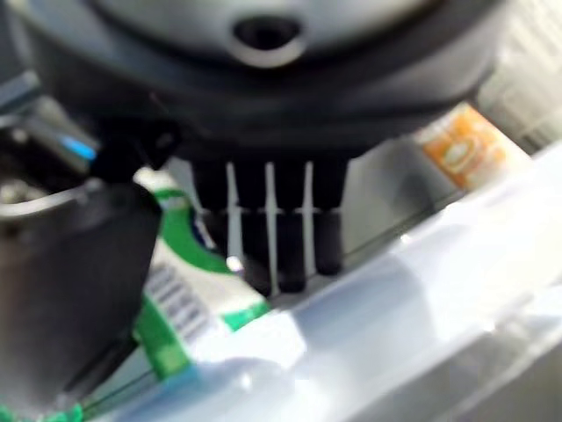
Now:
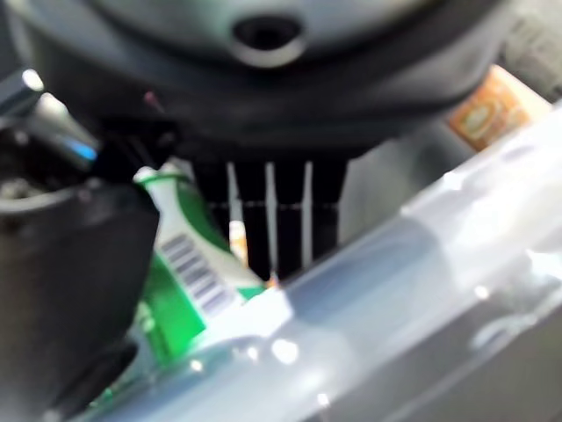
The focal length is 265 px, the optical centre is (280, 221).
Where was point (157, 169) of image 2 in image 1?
on the gripper
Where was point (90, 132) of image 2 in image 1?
on the gripper
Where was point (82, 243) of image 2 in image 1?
on the gripper
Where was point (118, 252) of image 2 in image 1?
on the gripper
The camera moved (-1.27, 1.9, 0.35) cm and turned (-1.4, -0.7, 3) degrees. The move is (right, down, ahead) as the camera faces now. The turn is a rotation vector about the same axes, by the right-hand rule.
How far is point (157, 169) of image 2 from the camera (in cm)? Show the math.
Same point in image 1: it moves with the camera, so can't triangulate
Depth ≈ 7.8 cm
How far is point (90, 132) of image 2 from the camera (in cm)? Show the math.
Same point in image 1: it moves with the camera, so can't triangulate
Depth ≈ 6.5 cm
